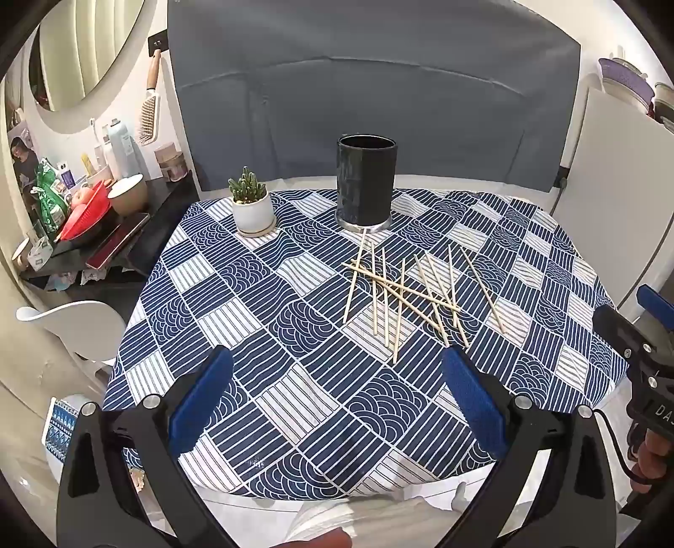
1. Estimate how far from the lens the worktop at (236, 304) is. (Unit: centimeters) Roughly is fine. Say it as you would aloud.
Thirty-six centimetres.
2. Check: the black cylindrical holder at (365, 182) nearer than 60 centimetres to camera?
Yes.
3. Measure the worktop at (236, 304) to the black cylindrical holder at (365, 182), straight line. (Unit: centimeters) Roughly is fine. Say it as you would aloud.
Twenty-eight centimetres.
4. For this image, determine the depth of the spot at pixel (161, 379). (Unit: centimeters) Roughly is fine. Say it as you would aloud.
Twenty-seven centimetres.
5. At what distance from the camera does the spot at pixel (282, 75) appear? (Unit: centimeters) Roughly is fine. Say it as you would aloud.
Forty-four centimetres.
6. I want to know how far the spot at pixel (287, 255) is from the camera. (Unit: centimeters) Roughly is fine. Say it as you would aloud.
Forty-three centimetres.
